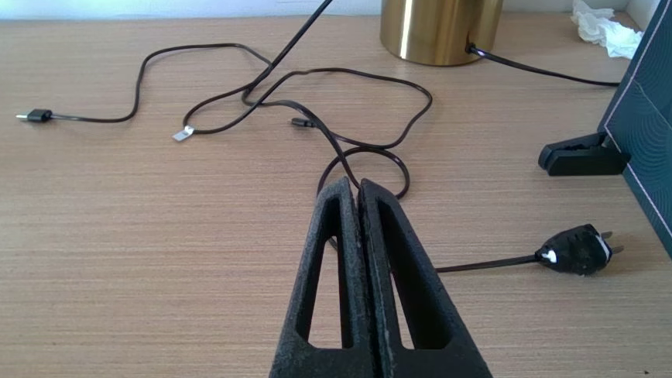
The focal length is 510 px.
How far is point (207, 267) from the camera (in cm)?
34.2
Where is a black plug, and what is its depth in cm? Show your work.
Location: (577, 252)
Edge pixels: (568, 230), (590, 274)
Size in the image = sqrt((590 - 568)^2 + (274 - 230)^2) = 49 px
True size ≈ 3.2 cm
Depth = focal length * true size / size in the image = 510 * 3.2 / 49 = 33.3 cm
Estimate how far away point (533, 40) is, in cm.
53.0
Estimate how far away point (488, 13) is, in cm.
46.8
